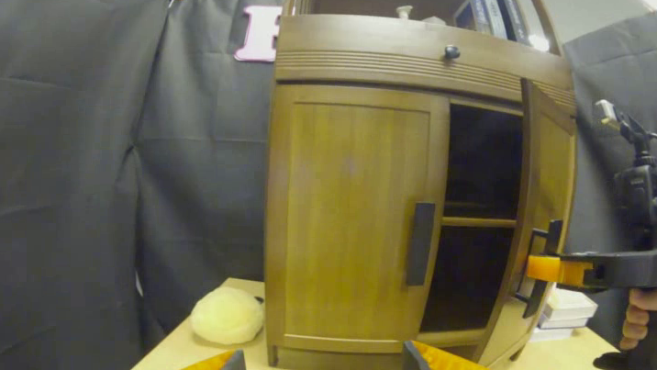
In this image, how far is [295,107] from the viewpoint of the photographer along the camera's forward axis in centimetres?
44.4

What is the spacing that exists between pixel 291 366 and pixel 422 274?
0.384 m

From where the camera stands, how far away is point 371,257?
461 mm

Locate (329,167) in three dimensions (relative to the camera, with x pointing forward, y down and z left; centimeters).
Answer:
(45.1, -3.1, -0.2)

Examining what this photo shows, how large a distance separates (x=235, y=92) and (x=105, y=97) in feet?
1.567

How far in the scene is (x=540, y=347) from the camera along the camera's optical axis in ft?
1.578

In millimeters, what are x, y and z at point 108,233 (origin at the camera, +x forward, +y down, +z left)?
(714, 159, 684)

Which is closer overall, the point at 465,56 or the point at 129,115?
the point at 465,56

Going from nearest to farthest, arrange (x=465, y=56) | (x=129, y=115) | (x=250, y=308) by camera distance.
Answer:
(x=465, y=56)
(x=250, y=308)
(x=129, y=115)

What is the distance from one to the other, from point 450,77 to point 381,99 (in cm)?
13.2

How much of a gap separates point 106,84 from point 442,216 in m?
1.023

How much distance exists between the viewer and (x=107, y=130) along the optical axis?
719mm

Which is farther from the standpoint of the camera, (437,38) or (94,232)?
(94,232)

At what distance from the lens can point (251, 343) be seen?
606mm

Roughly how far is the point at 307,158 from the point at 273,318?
33.5cm

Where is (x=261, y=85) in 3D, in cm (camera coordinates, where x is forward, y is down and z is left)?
(100.5, -41.7, 24.0)

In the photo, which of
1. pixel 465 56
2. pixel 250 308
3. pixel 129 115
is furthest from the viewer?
pixel 129 115

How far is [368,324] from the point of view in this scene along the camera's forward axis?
0.475m

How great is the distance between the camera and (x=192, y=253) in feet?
3.187

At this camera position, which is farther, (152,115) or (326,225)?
(152,115)

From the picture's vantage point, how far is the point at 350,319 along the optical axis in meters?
0.476

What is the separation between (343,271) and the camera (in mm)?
467

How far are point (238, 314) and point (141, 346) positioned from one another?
0.588m
